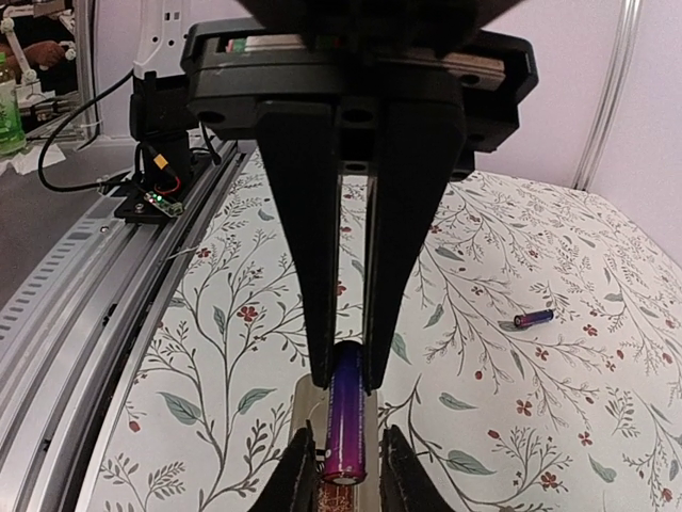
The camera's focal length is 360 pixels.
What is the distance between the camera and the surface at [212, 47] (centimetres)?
7.9 centimetres from the camera.
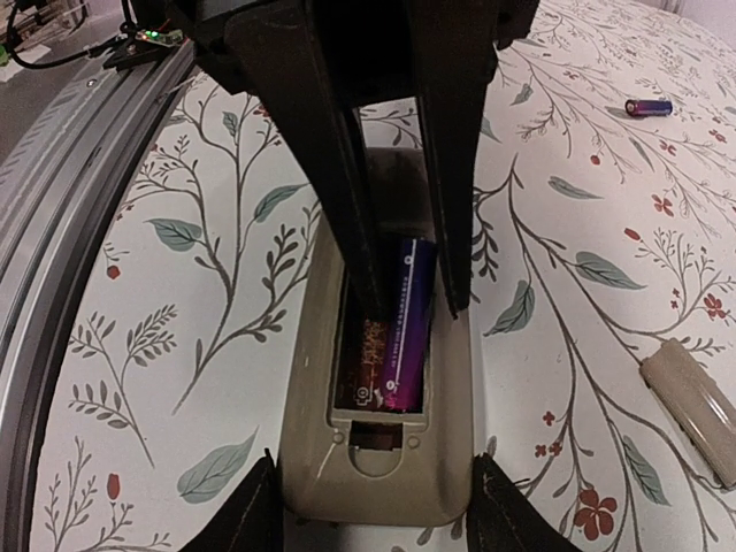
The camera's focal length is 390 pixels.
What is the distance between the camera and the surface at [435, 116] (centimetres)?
7.6 centimetres from the camera.
